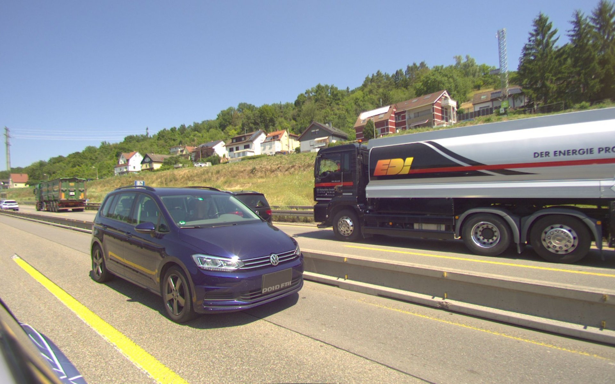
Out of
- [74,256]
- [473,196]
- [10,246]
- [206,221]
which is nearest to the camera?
[206,221]

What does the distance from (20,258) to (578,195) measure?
12736 millimetres

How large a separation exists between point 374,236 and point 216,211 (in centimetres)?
507

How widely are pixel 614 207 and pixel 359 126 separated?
68882 mm

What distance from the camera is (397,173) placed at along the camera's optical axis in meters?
8.89

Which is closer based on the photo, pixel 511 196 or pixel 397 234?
pixel 511 196

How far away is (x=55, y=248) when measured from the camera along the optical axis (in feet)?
31.7

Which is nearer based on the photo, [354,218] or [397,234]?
[397,234]

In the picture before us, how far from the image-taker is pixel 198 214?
5.59 metres

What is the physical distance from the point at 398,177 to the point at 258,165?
6202 centimetres

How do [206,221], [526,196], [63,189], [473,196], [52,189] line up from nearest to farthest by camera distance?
[206,221], [526,196], [473,196], [63,189], [52,189]

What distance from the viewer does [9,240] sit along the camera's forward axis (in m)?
11.6

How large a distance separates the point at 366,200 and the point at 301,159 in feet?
174

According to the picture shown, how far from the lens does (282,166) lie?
63147 mm

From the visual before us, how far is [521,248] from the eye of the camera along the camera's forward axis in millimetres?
7052

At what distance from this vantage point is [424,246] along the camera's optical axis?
846 centimetres

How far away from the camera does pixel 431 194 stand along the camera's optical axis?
8.14 meters

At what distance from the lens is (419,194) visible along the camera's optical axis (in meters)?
8.38

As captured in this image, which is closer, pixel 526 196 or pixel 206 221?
pixel 206 221

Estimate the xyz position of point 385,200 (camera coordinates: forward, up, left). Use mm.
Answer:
(9737, -292, -2513)

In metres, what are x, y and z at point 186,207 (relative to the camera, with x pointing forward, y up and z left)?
(6.47, -0.33, 2.35)

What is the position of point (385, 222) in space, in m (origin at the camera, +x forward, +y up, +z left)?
(9.36, -0.89, -2.41)

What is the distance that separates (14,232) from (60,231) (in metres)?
1.82
